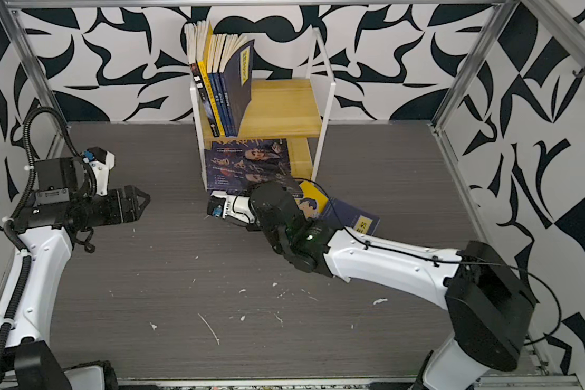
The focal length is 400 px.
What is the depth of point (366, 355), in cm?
81.8
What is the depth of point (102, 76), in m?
1.15
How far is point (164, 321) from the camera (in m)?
0.86
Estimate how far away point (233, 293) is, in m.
0.90
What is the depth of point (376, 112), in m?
1.27
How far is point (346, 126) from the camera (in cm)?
127.5
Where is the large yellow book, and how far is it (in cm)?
(203, 64), 78.5 cm
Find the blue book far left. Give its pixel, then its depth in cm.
(222, 56), 82.0 cm
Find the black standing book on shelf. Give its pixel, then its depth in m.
(193, 49), 0.792 m
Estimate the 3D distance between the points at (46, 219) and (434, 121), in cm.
118.0
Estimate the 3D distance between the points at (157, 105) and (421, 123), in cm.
83.7
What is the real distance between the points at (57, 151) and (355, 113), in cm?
94.4
